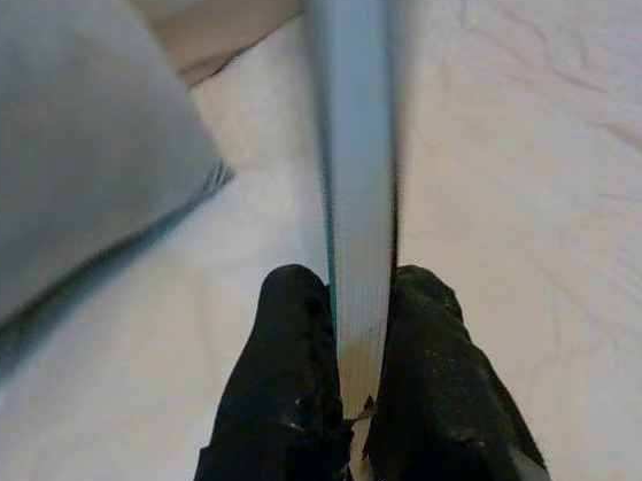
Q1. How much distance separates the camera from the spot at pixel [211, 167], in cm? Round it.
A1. About 34 cm.

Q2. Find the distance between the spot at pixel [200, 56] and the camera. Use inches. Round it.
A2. 20 in, roughly.

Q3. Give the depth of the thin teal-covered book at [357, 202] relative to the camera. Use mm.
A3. I'd say 64 mm.

